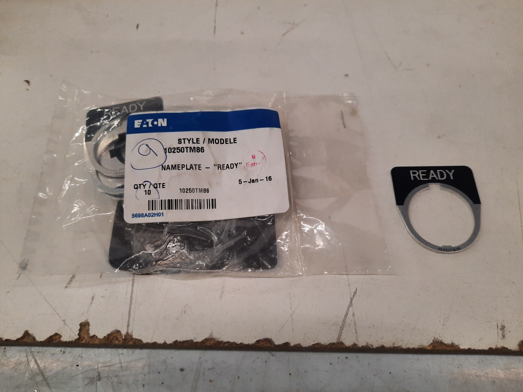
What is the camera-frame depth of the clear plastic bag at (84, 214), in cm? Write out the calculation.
Edges: (25, 235), (384, 237)
True size across the view: about 17.4 cm
Size in pixels = sqrt((384 - 25)^2 + (237 - 235)^2) = 359 px
Focal length: about 380 px
Distance from the camera = focal length * true size / size in pixels = 380 * 17.4 / 359 = 18.4 cm
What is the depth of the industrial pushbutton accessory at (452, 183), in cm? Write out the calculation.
Edges: (396, 206), (480, 206)
True size across the view: about 3.9 cm
Size in pixels = 480 - 396 = 84 px
Distance from the camera = focal length * true size / size in pixels = 380 * 3.9 / 84 = 17.6 cm
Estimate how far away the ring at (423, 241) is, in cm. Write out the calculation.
Edges: (397, 206), (481, 206)
True size across the view: about 3.9 cm
Size in pixels = 481 - 397 = 84 px
Distance from the camera = focal length * true size / size in pixels = 380 * 3.9 / 84 = 17.6 cm
